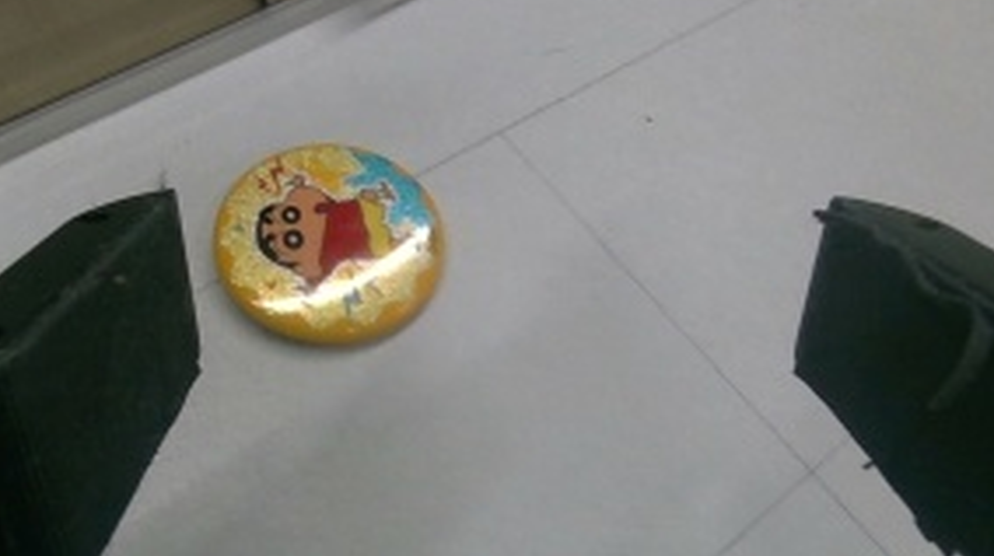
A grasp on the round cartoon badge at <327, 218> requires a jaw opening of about 1.7 inches.
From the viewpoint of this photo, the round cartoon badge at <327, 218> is 5.7 inches away.
